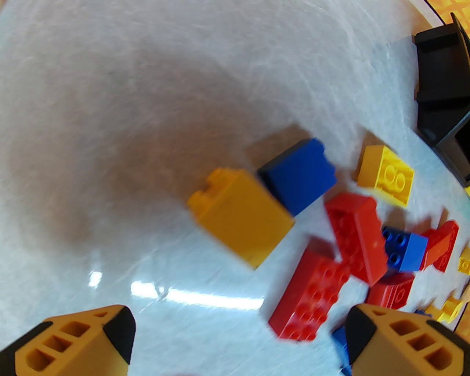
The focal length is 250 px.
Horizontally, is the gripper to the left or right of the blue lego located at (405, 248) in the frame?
left
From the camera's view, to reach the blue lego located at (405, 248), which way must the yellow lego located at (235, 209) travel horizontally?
right
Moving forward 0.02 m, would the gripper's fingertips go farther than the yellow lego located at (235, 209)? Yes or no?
no
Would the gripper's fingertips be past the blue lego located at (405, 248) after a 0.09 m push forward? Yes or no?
yes
